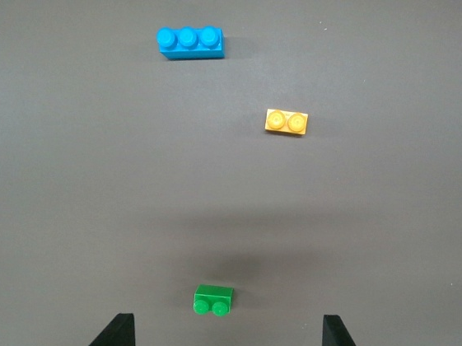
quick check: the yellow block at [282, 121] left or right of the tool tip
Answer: right
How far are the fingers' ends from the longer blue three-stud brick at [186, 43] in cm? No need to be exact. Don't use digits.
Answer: forty-three centimetres
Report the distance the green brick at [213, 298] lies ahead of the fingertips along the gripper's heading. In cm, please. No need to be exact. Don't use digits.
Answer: thirty-seven centimetres
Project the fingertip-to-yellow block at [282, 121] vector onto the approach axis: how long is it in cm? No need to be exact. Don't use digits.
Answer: thirty-two centimetres
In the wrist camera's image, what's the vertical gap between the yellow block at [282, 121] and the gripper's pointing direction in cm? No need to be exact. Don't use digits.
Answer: up fifteen centimetres
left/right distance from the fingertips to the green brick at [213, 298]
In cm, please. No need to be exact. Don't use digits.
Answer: left five centimetres
